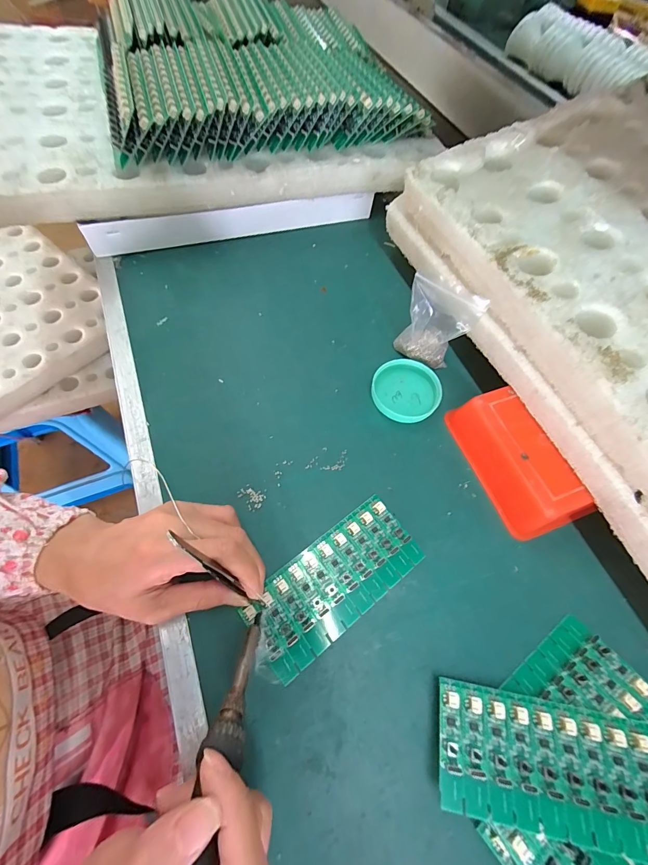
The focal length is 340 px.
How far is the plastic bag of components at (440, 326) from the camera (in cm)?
33.2
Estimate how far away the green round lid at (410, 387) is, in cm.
34.3
